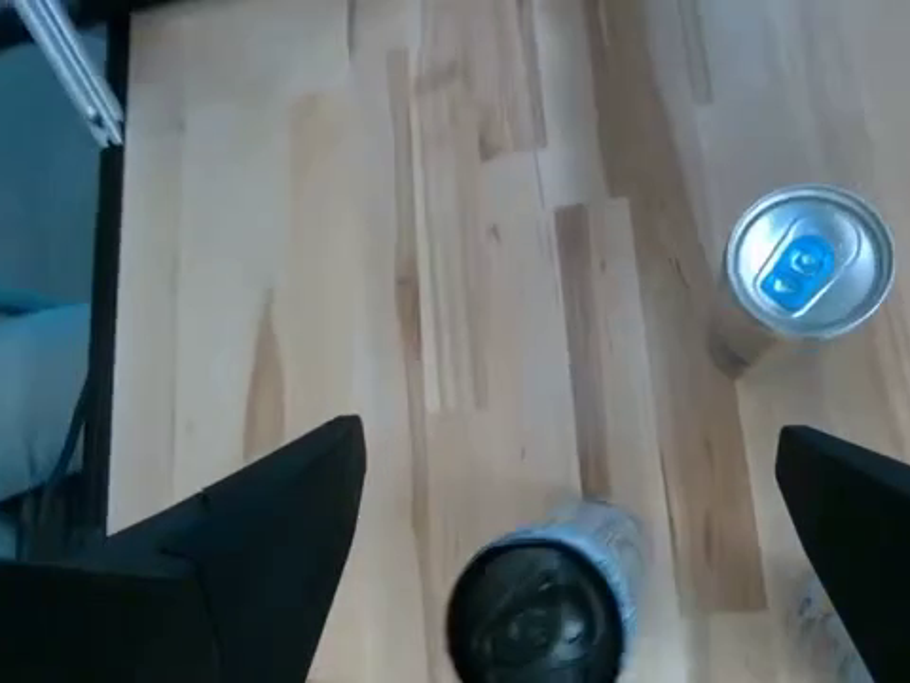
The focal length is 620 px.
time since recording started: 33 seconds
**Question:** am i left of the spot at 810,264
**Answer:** yes

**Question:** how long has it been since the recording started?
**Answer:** 33 seconds

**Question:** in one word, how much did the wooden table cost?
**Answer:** unknown

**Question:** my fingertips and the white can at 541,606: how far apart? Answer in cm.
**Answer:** around 9.1 cm

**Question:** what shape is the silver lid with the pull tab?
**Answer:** round, like a circle

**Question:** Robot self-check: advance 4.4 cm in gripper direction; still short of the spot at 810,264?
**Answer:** yes

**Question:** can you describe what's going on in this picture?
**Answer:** a gripper with two dark fingers is held over a light wooden tabletop. there's a can with a blue pull tab on the right and a container with a black top near the bottom between the fingers. something partly hidden is by the right finger, and the table's dark edge runs down the left side.

